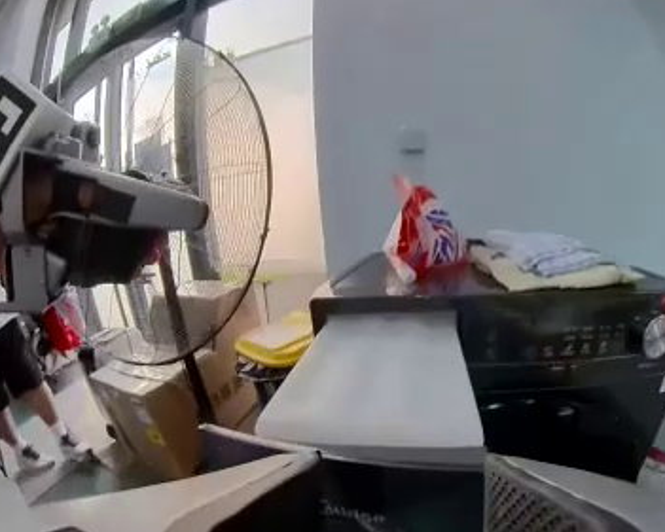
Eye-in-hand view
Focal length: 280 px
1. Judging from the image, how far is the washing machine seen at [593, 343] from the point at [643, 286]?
Approximately 0.117 meters.
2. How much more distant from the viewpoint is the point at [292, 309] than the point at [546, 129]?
It's 0.677 meters deeper.
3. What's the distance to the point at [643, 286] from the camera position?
Looks like 0.253 meters.
